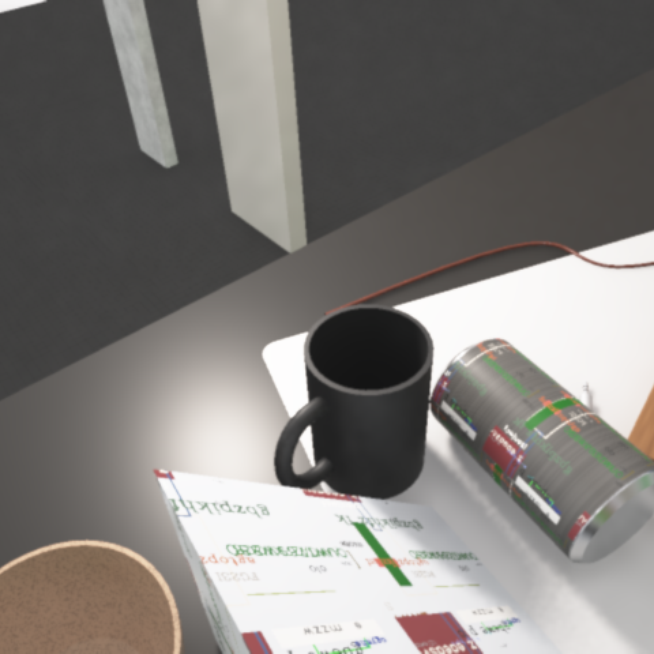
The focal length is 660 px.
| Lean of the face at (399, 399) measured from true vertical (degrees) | 0 |
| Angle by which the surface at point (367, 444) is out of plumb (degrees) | 0 |
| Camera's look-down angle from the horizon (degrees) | 42 |
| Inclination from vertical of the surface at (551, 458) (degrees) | 53 |
